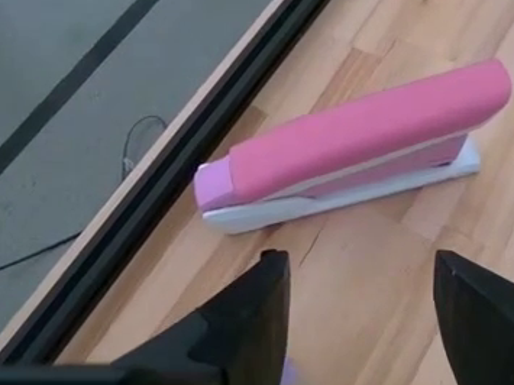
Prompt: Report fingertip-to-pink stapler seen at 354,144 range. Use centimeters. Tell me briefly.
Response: Approximately 13.0 cm.

